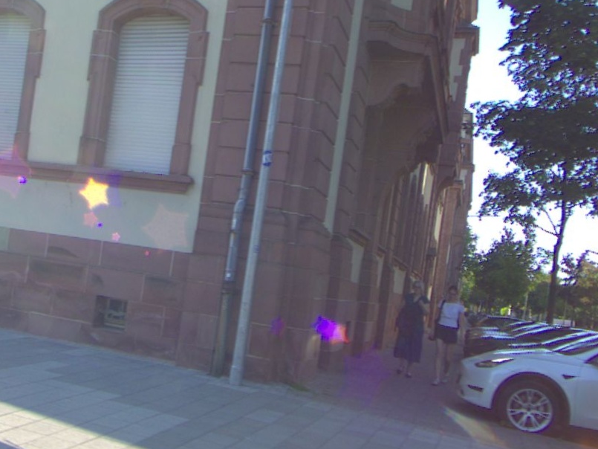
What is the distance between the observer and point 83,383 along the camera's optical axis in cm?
750

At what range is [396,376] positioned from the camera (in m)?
13.6

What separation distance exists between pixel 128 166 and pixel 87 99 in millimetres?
1106

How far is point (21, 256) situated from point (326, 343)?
498cm

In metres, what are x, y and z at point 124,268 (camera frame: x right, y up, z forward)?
(-2.43, -0.59, 9.99)

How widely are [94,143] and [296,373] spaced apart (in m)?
4.23

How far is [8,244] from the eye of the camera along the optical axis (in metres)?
10.4

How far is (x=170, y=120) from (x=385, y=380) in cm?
555

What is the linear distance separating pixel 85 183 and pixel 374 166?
7096mm

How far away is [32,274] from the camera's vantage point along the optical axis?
10268 mm

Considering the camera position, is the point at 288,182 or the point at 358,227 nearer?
the point at 288,182

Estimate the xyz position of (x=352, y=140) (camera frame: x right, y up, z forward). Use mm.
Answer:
(822, 1295, 12351)

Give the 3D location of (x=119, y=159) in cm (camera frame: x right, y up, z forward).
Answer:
(-259, 91, 1048)

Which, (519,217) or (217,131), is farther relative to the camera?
(519,217)

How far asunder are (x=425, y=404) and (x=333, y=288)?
2.41 meters

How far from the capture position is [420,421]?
8.88 metres

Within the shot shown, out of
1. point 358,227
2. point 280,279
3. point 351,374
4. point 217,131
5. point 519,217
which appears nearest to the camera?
point 280,279

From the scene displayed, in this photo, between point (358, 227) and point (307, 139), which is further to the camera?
point (358, 227)

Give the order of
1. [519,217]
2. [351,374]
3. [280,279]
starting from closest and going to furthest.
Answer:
[280,279] < [351,374] < [519,217]

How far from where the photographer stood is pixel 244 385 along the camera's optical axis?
8802 mm

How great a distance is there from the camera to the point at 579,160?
1598 centimetres

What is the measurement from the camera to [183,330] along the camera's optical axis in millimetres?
9437

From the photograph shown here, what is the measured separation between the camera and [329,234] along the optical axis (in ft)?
34.1
